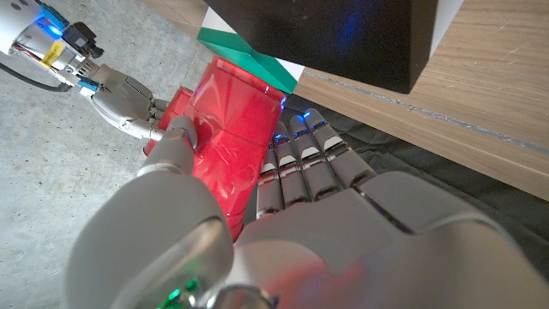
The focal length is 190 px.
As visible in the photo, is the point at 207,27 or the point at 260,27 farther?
the point at 207,27

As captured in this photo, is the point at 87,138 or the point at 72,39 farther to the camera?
the point at 87,138

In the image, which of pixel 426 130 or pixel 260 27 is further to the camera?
pixel 426 130

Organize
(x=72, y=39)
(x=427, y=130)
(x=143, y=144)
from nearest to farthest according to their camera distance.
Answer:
(x=72, y=39)
(x=427, y=130)
(x=143, y=144)

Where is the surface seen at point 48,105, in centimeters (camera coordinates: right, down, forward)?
(-75.0, -16.9, 64.6)

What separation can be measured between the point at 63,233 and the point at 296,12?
1.235 meters

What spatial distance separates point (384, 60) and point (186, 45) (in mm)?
980

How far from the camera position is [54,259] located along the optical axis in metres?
0.850

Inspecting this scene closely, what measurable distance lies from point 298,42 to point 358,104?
0.394 m

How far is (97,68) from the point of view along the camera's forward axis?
0.305 metres

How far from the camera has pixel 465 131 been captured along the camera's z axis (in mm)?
316

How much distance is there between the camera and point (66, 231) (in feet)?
2.760

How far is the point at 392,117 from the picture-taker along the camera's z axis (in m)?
0.434

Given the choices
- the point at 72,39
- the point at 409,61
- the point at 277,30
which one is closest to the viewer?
the point at 409,61

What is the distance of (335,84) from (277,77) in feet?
0.656

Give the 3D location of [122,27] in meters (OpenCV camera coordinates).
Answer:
(-0.536, -0.440, 0.691)

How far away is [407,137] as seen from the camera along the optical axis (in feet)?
1.708

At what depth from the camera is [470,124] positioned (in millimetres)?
285

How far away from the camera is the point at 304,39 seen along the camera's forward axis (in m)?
0.129

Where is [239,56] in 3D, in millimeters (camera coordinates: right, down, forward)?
(-44, -138, 277)

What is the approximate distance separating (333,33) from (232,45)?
0.660 ft

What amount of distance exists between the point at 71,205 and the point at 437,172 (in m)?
1.354

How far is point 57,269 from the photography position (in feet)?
2.865
